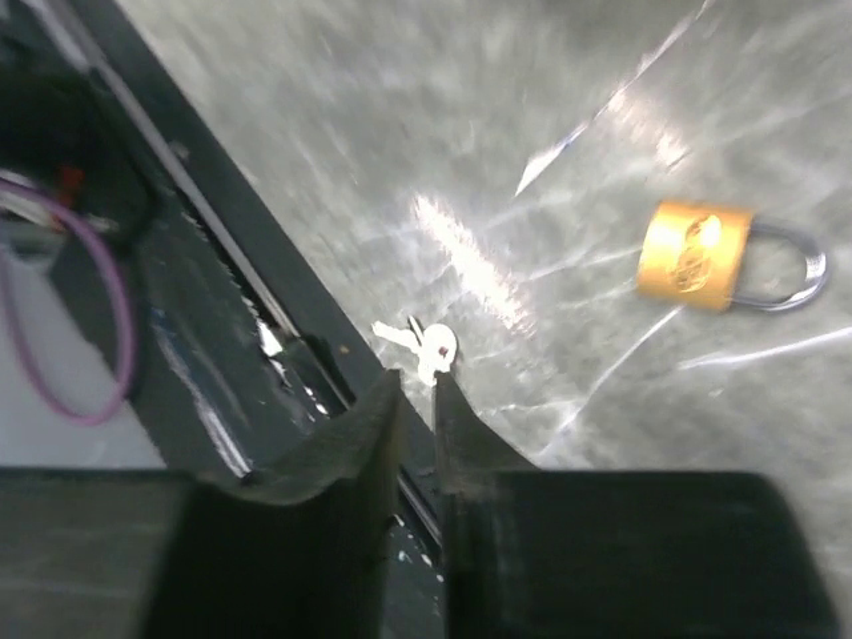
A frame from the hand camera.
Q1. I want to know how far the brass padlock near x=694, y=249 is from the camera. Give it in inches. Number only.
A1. 7.3

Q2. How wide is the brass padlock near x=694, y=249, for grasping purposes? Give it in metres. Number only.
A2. 0.036

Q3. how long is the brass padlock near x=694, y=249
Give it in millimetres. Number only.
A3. 63

